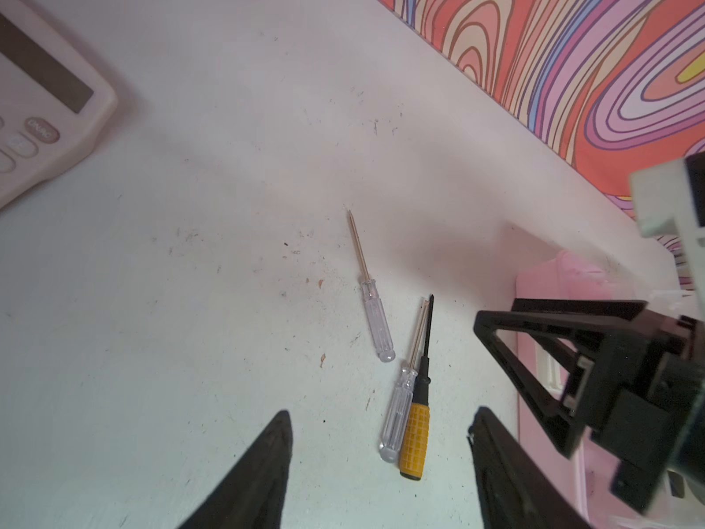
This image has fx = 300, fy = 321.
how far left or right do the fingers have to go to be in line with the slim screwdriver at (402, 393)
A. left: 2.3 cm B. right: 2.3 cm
B.
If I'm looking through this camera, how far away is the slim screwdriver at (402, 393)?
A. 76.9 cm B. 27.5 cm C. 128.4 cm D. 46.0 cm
B.
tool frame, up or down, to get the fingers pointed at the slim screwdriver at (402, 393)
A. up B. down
B.
